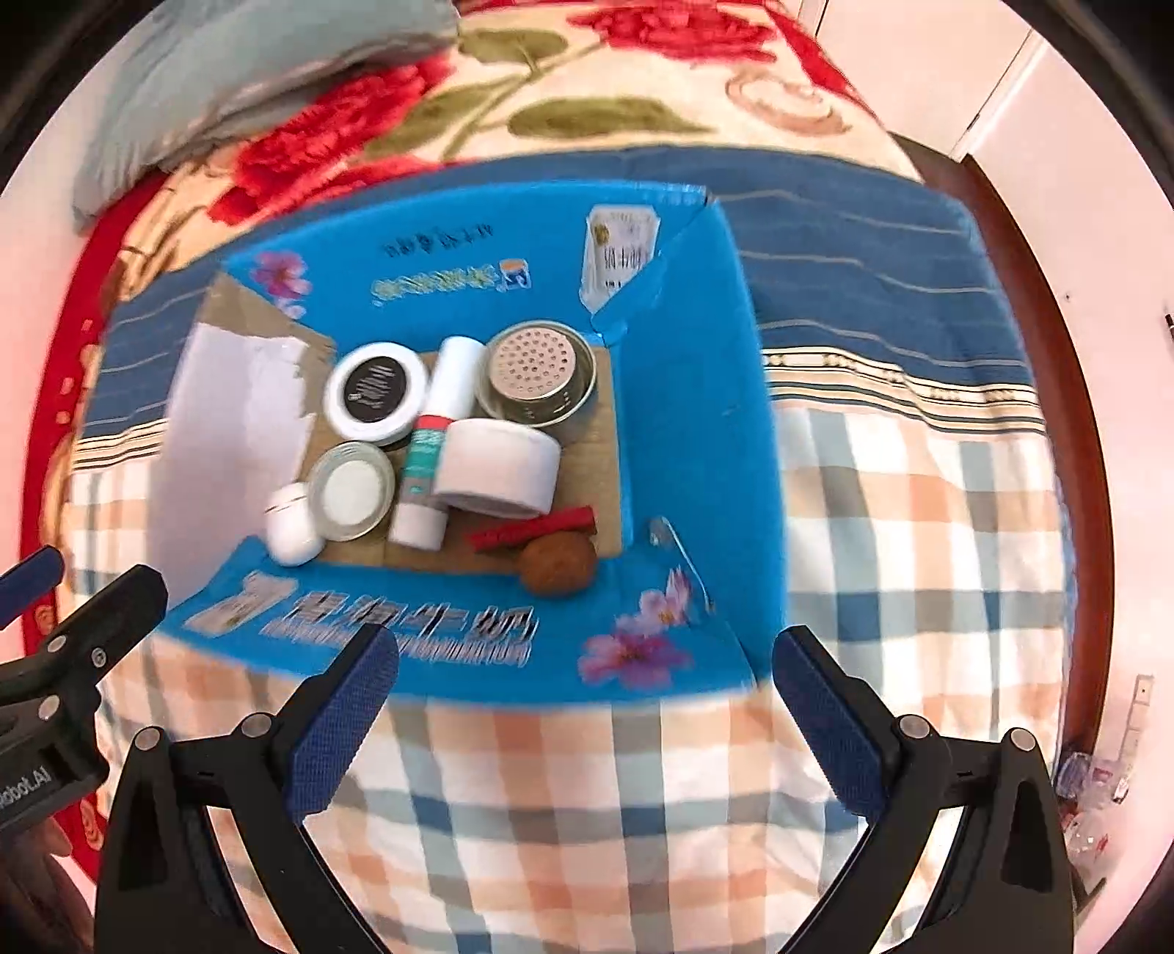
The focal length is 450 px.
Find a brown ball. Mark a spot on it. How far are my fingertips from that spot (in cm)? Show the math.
Where the fingertips would meet: at (587, 620), depth ≈ 12.9 cm
Brown ball: at (556, 564), depth ≈ 22.6 cm
Forward = object depth - fingertip depth = 22.6 - 12.9 = 9.7 cm
Right of the fingertips ≈ -1.5 cm
Down from the fingertips ≈ -0.2 cm
Distance = √(forward² + right² + down²) = √(9.7² + (-1.5)² + (-0.2)²) = 9.8 cm
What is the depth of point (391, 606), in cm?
22.7
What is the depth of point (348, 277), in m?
0.241
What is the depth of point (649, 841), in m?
0.234
